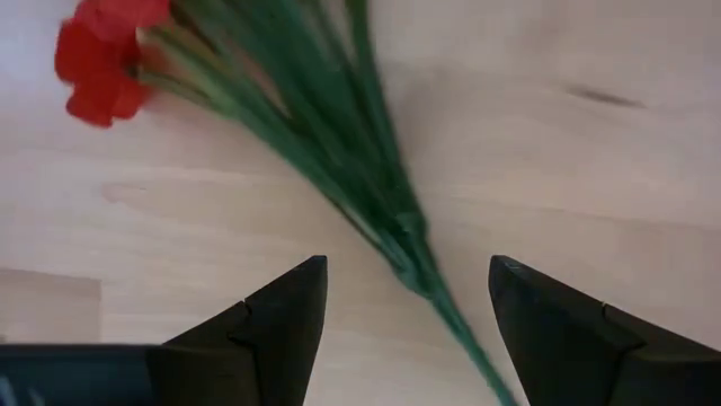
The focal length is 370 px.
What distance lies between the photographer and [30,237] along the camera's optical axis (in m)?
0.13

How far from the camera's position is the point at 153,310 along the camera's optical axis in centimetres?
13.7

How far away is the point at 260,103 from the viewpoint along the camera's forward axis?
127 mm

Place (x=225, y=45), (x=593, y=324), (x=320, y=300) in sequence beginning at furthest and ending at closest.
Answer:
(x=225, y=45) → (x=320, y=300) → (x=593, y=324)

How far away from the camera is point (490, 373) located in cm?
14.0

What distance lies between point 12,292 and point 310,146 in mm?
126

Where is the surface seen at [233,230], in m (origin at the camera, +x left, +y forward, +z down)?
(0.048, 0.134, 0.009)

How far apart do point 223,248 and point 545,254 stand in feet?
0.39

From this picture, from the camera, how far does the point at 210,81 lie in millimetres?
127

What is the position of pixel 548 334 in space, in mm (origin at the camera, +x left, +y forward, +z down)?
(-38, 74, 26)

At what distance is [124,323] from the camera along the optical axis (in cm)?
13.8

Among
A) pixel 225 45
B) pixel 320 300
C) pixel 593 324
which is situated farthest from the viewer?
pixel 225 45

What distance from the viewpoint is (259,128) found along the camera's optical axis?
129 mm

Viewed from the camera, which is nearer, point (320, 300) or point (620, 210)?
point (320, 300)

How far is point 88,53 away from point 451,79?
0.12 meters

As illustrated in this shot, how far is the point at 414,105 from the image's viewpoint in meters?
0.13

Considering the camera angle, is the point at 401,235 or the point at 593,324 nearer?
the point at 593,324

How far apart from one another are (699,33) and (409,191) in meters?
0.12

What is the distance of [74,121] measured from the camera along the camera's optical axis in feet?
0.43

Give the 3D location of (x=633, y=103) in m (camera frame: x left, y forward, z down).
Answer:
(-0.098, 0.130, -0.037)

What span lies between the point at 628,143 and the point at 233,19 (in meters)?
0.15

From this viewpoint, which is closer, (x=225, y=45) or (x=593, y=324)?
(x=593, y=324)

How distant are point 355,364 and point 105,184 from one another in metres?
0.12
